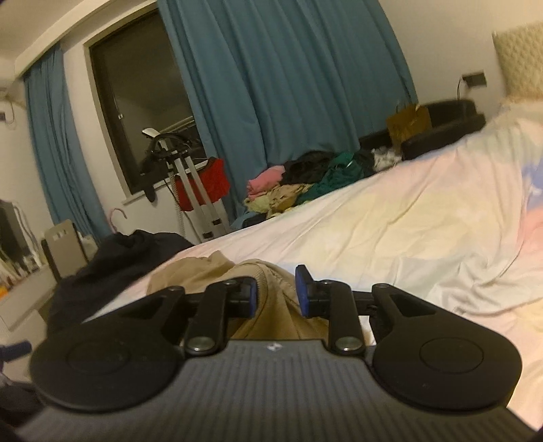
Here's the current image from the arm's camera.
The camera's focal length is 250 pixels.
(1) Please compute the straight-line distance between the surface at column 209, row 26 and the bed at column 390, row 217. Reply in plain English.
Solution: The segment joining the surface at column 209, row 26 and the bed at column 390, row 217 has a length of 1.7 metres.
(2) How far away from the viewer does the bed at column 390, row 217 sit? Reply in plain English.
Solution: The camera is separated from the bed at column 390, row 217 by 0.5 metres.
(3) Estimate the real-world distance between the surface at column 239, row 46 and the surface at column 357, row 146. Reply in plain English.
Solution: The real-world distance between the surface at column 239, row 46 and the surface at column 357, row 146 is approximately 1.0 metres.
(4) Depth comparison between the surface at column 361, row 262 and the surface at column 301, row 10: which is farther? Reply in plain English.
Solution: Of the surface at column 361, row 262 and the surface at column 301, row 10, the camera is farther from the surface at column 301, row 10.
(5) What is the distance between the camera and the surface at column 335, row 72? Reply in plain English.
Solution: The z-distance from the camera to the surface at column 335, row 72 is 1.5 metres.
